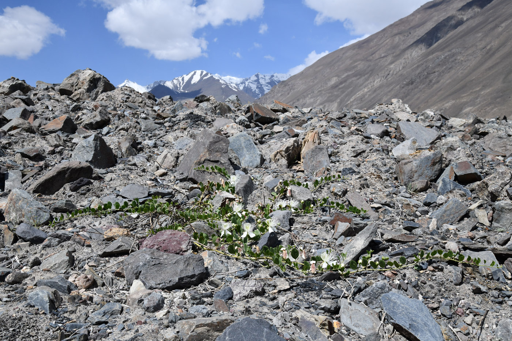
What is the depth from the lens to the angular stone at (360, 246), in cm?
262.3
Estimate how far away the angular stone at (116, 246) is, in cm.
264.5
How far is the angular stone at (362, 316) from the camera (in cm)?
191.6
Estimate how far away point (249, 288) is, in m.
2.127
